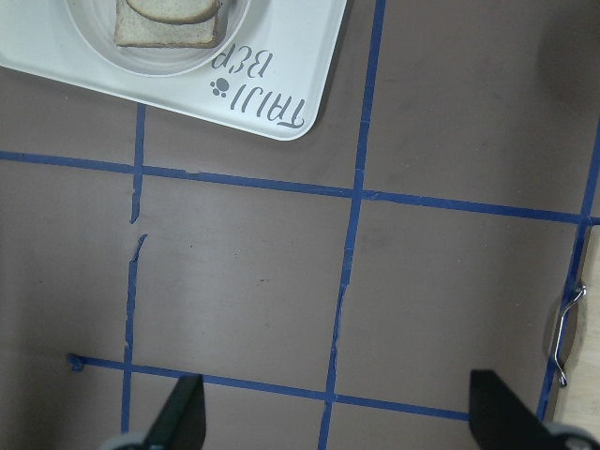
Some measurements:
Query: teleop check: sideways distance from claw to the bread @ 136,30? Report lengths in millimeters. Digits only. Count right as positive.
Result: -184
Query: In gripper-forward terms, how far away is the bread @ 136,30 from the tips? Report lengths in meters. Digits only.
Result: 0.315
